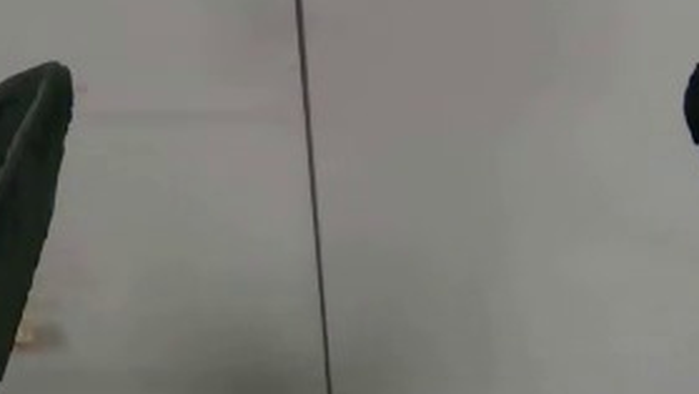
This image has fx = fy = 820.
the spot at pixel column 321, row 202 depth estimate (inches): 14
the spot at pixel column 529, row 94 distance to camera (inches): 13
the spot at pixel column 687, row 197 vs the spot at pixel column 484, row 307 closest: spot at pixel column 687, row 197
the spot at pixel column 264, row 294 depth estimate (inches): 17
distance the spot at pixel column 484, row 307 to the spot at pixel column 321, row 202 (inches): 5
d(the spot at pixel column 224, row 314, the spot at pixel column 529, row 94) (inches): 8
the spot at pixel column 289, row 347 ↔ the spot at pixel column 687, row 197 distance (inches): 9
